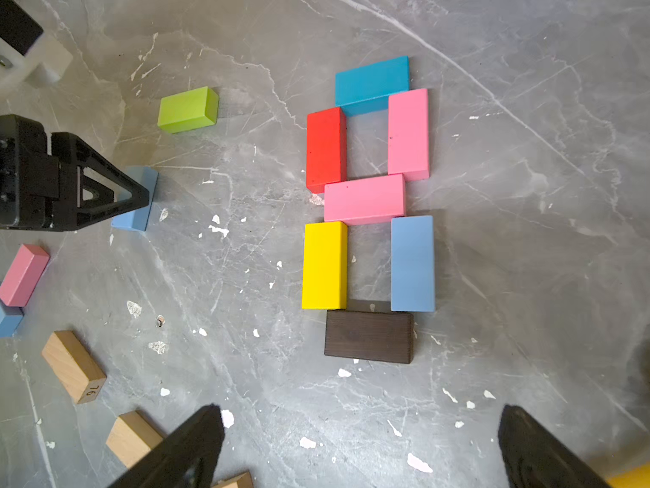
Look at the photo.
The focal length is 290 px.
### I need to center on the red block @ (324, 123). Shift left or right?
Left.

### How far left/right must the TCP travel to sit in line with the pink side block @ (31, 258)?
Left 0.347 meters.

### left or right of the jaws: the light blue block @ (412, 230)
Right.

### Quick one: in the hand's frame, is the light blue block @ (412, 230) up or down from the tool line, and how far?
Up 0.016 meters.

### How much approach distance remains between the fingertips and the red block @ (324, 123)?
0.186 meters.

### The light blue block @ (412, 230) — how far ahead of the fingertips along the approach axis?
0.120 meters.

